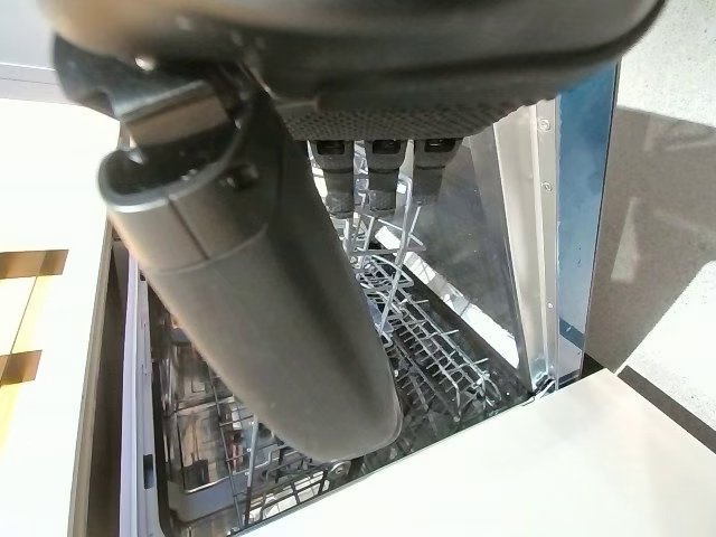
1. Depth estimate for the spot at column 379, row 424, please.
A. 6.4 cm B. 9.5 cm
B. 9.5 cm
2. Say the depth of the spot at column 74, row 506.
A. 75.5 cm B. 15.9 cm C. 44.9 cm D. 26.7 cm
D. 26.7 cm
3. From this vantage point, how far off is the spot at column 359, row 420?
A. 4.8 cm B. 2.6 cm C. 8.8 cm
C. 8.8 cm
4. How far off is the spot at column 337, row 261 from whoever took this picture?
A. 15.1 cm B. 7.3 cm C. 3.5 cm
B. 7.3 cm
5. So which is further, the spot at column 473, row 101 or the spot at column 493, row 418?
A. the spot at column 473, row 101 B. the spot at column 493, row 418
B. the spot at column 493, row 418
